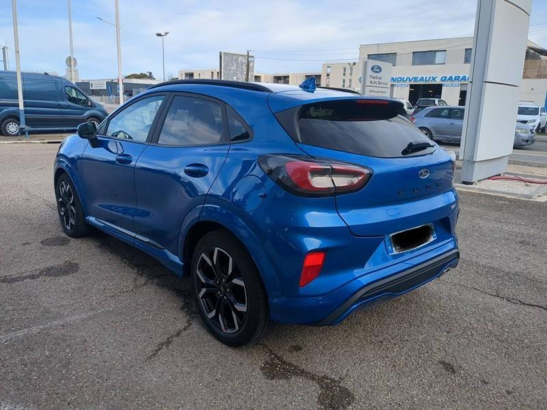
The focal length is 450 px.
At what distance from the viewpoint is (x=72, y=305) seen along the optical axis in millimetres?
3428

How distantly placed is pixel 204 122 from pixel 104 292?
1654 millimetres

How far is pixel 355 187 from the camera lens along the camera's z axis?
2449 mm

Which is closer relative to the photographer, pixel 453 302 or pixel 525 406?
pixel 525 406

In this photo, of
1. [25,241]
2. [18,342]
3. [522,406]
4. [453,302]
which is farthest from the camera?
[25,241]

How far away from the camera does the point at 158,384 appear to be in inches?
98.7

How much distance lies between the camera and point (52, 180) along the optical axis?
8477mm

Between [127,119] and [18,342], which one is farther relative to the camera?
[127,119]

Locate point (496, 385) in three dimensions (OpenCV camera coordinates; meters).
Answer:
(1.27, 1.03, 2.55)

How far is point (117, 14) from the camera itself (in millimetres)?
20781

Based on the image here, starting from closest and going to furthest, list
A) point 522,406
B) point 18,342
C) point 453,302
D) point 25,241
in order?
point 522,406 < point 18,342 < point 453,302 < point 25,241

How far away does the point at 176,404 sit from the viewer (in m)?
2.35

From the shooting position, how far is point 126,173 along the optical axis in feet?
12.1

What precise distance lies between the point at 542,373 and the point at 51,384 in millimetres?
2846

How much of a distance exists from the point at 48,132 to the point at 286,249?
709 inches

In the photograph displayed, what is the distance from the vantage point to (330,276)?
7.97 feet

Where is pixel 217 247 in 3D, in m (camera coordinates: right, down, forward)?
(-0.35, 0.27, 2.80)

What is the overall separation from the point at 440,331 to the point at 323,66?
241ft

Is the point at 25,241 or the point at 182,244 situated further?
the point at 25,241

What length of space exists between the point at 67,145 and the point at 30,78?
14639mm

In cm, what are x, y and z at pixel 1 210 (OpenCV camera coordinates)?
(-377, 7, 618)

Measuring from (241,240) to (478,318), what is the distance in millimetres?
1976

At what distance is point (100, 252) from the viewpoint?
15.0 feet
